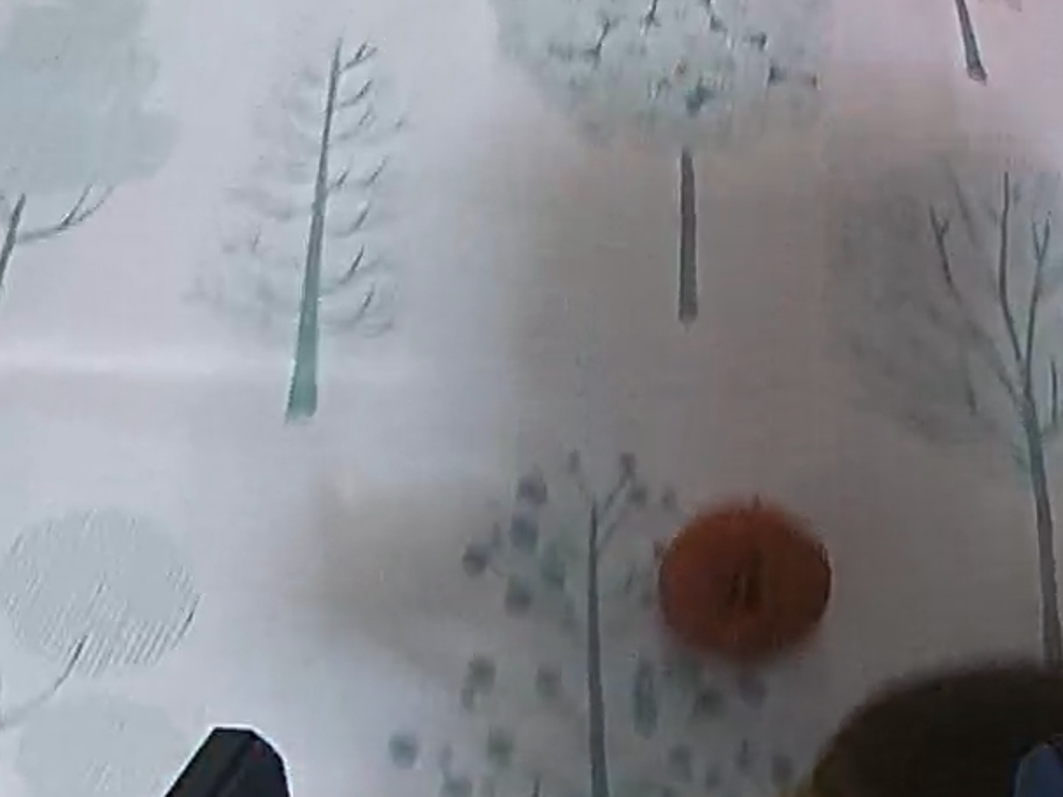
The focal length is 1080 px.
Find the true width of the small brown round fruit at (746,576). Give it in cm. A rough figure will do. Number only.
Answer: 3
